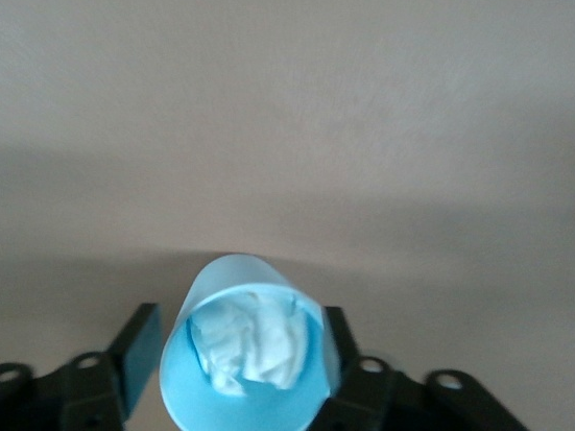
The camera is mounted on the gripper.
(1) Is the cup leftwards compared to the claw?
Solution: Yes.
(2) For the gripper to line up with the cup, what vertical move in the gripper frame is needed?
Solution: 3.4 centimetres down.
